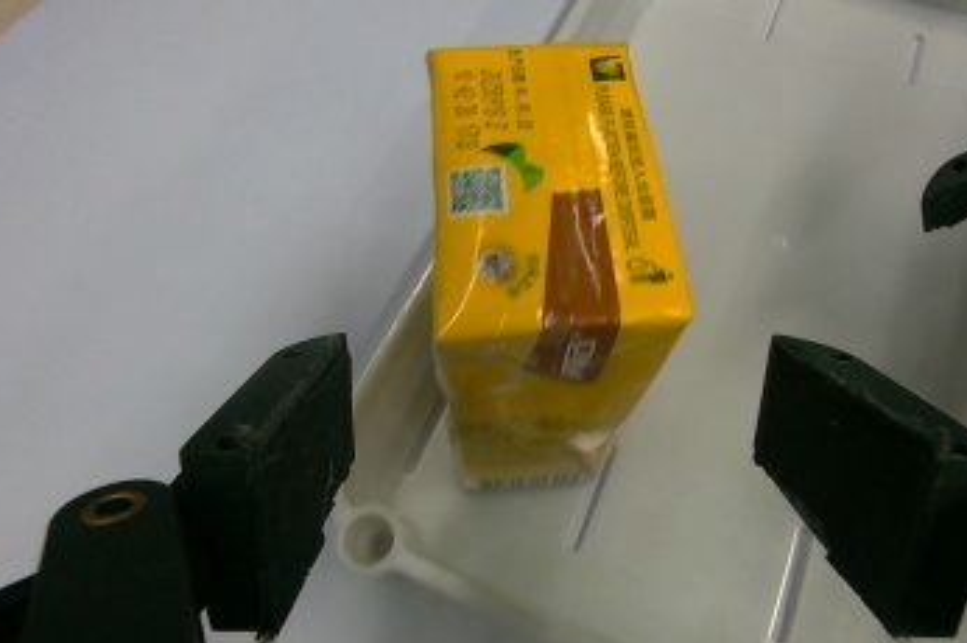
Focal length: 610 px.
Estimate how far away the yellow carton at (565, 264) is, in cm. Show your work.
Physical size ≈ 4.2 cm
Edges: (435, 267), (681, 263)
Apparent size = √((681 - 435)² + (267 - 263)²) = 246 px
Depth = focal length × physical size / apparent size = 610 × 4.2 / 246 = 10.4 cm
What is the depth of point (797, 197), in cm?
24.0
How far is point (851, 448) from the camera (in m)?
0.080
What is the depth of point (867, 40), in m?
0.276
